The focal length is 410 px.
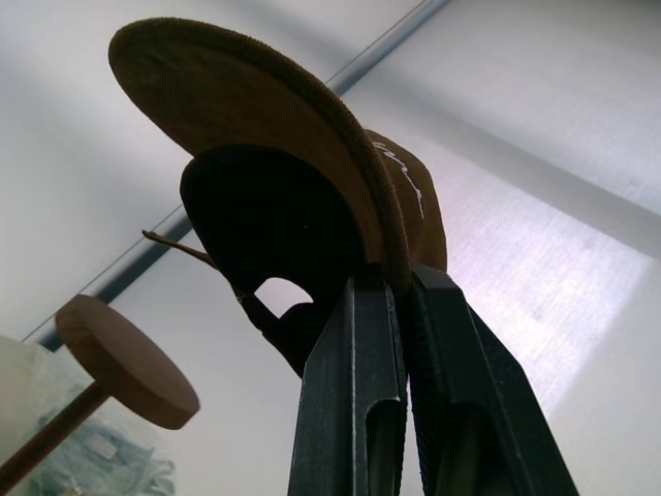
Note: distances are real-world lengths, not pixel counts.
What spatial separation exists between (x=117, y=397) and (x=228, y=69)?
0.586 ft

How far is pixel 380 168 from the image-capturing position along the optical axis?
84 mm

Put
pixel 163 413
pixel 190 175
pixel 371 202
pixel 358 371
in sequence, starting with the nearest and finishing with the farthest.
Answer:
pixel 358 371 → pixel 371 202 → pixel 190 175 → pixel 163 413

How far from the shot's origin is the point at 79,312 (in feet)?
0.679

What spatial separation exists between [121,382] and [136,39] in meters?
0.165

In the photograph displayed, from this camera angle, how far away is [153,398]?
210 mm

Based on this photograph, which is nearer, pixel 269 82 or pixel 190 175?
pixel 269 82

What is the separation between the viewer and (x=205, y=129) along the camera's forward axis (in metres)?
0.129

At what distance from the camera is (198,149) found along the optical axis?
142 mm

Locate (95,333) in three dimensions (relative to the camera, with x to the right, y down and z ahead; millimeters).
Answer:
(-116, 43, 204)

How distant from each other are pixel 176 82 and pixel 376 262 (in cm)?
7.2

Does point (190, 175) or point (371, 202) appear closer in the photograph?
point (371, 202)

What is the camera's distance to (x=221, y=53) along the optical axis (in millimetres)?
91

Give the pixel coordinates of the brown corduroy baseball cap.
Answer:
[269,155]

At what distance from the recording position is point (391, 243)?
0.276 ft

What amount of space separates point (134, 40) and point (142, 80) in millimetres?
12

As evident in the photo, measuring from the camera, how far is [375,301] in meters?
0.077

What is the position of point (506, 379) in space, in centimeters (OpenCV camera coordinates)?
(2.9, 2.1, 6.4)
